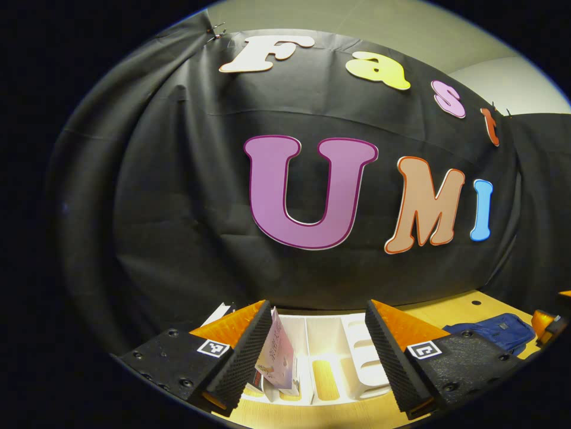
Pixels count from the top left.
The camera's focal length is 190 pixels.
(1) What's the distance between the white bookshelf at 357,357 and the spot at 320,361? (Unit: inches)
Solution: approx. 7.4 in
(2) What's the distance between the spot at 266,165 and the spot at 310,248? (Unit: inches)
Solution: approx. 10.5 in
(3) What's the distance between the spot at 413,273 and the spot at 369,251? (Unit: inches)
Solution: approx. 9.0 in
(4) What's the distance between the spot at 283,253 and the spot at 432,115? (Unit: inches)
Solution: approx. 27.4 in
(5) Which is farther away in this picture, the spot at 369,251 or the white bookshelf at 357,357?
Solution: the spot at 369,251
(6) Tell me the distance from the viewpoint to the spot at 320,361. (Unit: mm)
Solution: approx. 350 mm
